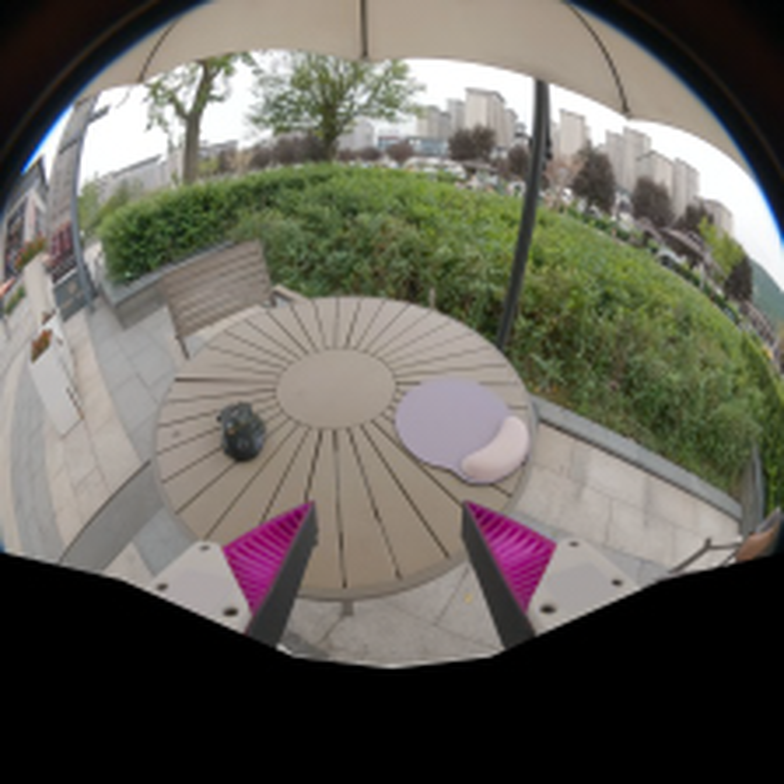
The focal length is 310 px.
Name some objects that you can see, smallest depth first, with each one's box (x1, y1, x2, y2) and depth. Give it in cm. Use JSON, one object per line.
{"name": "purple mouse pad", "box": [396, 378, 511, 483], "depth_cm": 56.0}
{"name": "wooden bench", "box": [158, 242, 298, 357], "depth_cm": 110.5}

